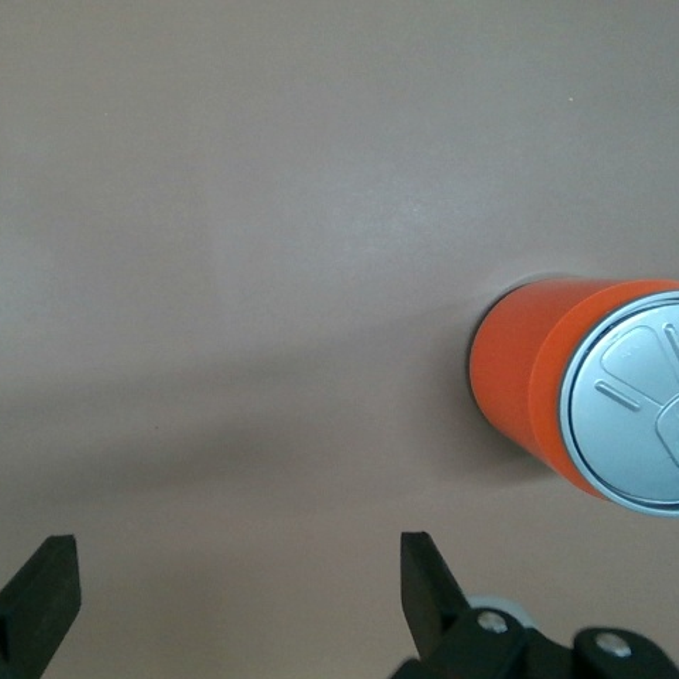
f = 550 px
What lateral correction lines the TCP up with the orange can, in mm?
right: 246 mm
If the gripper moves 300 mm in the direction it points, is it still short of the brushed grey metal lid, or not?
no
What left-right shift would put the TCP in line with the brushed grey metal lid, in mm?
right: 278 mm
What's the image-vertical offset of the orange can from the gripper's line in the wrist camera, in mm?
up: 10 mm
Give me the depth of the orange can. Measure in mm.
392 mm
